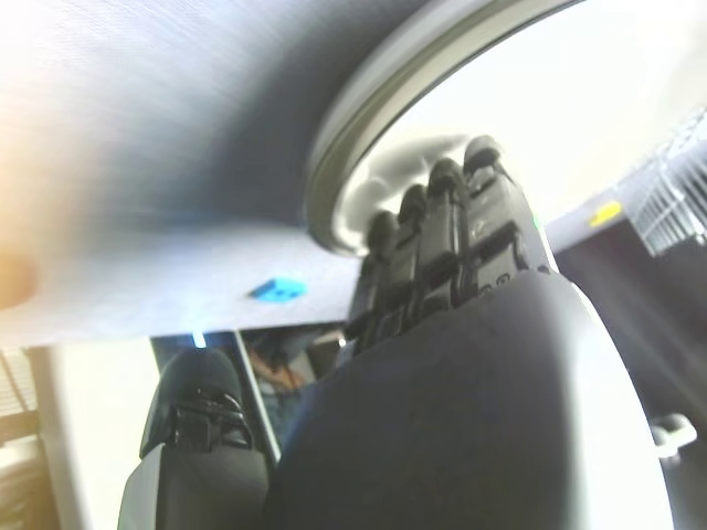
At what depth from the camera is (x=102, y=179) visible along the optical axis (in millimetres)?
129

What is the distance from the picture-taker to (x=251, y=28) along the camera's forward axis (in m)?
0.104

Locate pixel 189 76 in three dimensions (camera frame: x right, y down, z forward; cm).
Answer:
(-5.7, -6.2, 10.9)

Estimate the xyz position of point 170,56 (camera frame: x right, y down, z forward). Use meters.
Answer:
(-0.058, -0.063, 0.101)

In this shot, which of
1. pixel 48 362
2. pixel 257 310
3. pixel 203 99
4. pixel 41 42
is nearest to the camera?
pixel 41 42

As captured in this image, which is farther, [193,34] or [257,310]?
[257,310]

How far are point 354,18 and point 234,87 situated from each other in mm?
44

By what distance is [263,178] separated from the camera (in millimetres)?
168

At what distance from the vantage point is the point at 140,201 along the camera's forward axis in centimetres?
14.7

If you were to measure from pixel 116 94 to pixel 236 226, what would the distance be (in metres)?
0.095

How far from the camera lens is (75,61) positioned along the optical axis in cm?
9.1

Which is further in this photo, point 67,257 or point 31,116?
point 67,257

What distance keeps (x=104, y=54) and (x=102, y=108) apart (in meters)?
0.018

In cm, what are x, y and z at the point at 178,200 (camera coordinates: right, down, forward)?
(-8.6, -3.5, 15.7)

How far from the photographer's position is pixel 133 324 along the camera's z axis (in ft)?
0.810

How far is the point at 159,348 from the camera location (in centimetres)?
51.5

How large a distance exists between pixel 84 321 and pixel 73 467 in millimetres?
332

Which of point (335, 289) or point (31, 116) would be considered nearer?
point (31, 116)

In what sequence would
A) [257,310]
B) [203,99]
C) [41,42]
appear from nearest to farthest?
[41,42] → [203,99] → [257,310]

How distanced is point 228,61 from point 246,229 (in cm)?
10.3

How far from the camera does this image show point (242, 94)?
123 millimetres

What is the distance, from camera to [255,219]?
196mm

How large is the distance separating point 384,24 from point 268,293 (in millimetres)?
212
